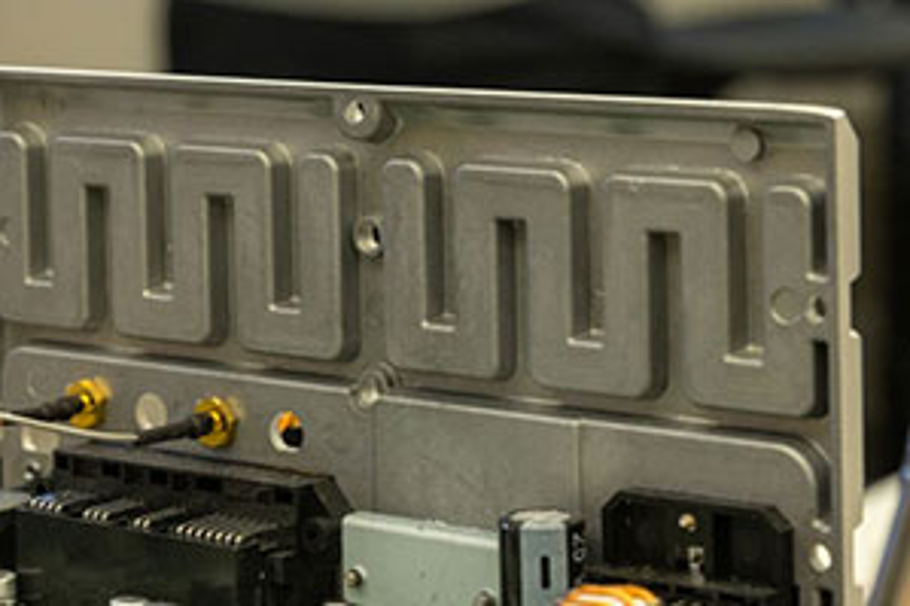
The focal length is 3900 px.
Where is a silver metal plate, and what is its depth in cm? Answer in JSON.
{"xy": [451, 303], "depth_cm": 59.4}
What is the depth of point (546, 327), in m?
0.580
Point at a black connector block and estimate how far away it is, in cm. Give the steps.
Pixel: (184, 540)
Edge pixels: (16, 525), (339, 555)
Size in the image = sqrt((339 - 16)^2 + (555 - 525)^2) = 324 px
True size: about 5.1 cm
Distance from the camera = focal length * true size / size in the image = 3900 * 5.1 / 324 = 61.4 cm
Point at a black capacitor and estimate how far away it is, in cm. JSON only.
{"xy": [534, 577], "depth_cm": 57.1}
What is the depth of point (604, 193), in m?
0.572
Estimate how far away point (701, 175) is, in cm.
56.1
